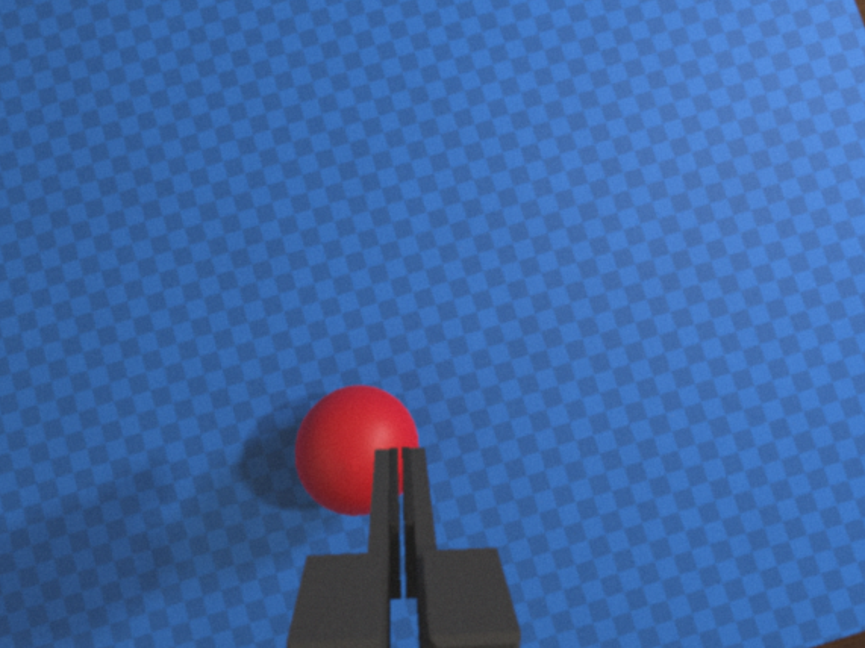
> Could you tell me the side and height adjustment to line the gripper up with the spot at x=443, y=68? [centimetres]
3.2 cm right and 15.6 cm up
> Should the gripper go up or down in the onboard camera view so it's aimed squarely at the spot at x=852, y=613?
down
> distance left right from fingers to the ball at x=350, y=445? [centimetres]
2.3 cm left
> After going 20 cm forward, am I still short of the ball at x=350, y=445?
no
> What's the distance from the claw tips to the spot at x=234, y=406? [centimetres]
19.2 cm
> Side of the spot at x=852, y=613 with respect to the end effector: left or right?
right
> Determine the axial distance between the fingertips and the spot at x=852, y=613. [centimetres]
10.4 cm
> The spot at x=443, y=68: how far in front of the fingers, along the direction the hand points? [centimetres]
20.8 cm
